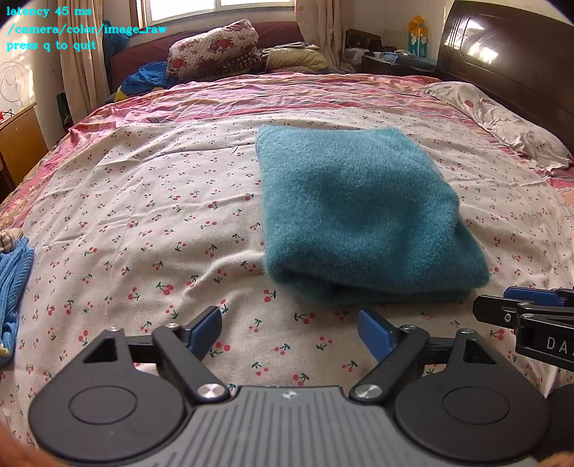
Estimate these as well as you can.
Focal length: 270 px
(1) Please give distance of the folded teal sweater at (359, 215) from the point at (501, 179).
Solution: ~447 mm.
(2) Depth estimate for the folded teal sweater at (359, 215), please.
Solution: ~211 mm.
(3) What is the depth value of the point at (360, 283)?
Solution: ~191 mm.
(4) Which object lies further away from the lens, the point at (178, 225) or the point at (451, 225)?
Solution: The point at (178, 225).
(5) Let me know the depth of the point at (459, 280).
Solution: ~195 mm.
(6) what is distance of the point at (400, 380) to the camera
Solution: ~66 mm.
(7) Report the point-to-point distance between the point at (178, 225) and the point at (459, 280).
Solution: ~297 mm.
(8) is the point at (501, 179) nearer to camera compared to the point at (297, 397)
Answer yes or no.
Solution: No.
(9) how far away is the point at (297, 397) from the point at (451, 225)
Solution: ~209 mm.
